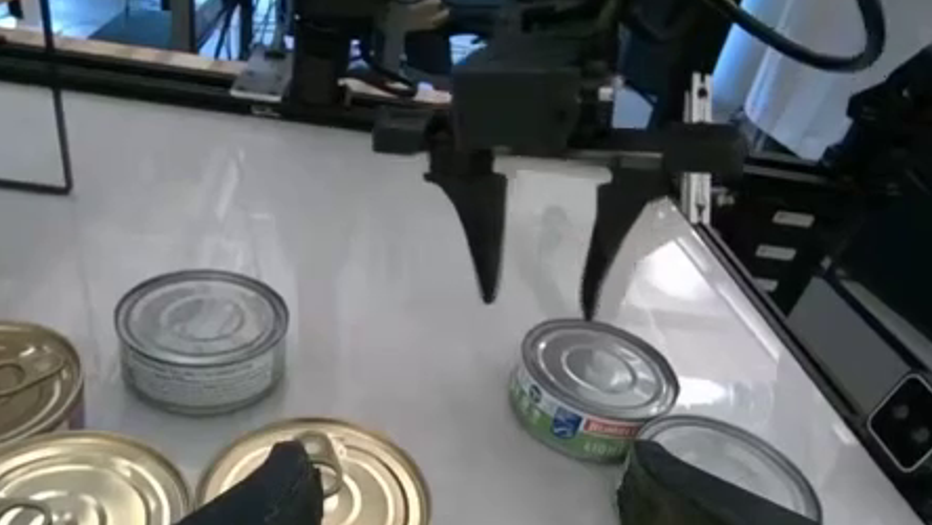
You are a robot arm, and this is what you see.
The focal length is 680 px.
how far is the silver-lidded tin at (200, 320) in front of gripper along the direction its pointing Roughly 0.236 m
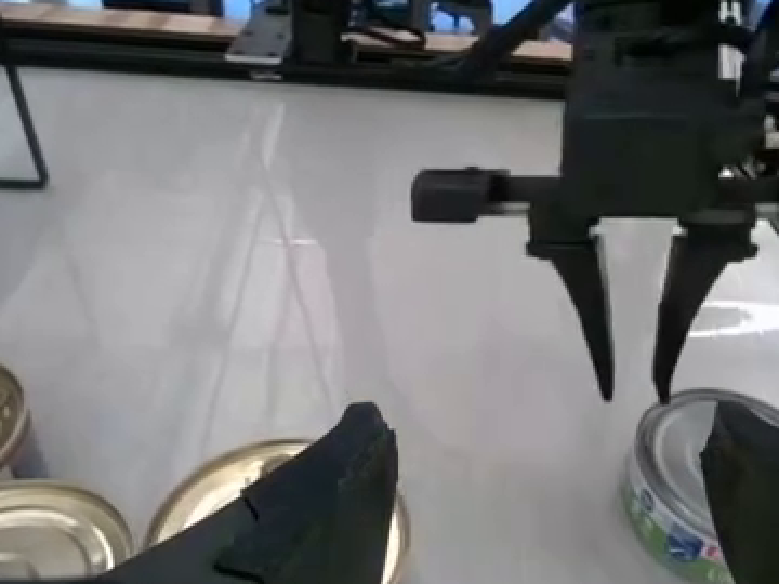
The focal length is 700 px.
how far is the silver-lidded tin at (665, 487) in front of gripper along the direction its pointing Roughly 0.148 m
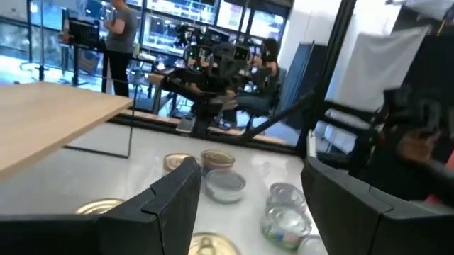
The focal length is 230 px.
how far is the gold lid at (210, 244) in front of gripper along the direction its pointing Roughly 0.138 m
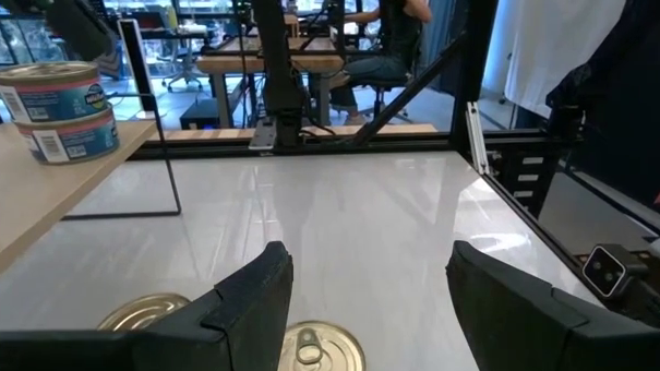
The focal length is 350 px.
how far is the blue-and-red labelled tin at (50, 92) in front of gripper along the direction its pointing Roughly 0.233 m
